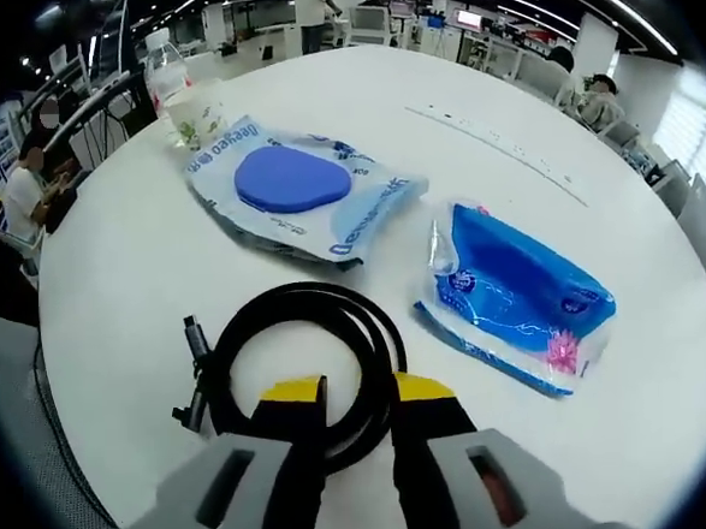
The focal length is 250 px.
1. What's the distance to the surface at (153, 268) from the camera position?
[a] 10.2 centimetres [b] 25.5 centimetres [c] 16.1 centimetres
[c]
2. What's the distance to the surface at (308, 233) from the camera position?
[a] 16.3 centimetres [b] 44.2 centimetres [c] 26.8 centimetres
[a]
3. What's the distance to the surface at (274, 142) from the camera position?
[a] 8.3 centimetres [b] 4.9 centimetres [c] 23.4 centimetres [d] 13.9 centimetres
[c]
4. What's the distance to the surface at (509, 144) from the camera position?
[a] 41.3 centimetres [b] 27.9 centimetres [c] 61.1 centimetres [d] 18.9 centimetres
[b]
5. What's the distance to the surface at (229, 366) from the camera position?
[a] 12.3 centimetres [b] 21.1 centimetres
[a]
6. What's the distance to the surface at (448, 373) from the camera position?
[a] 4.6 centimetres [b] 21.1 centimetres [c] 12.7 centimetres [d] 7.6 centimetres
[c]
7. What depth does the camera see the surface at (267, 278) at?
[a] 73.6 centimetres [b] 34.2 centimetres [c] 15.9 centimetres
[c]
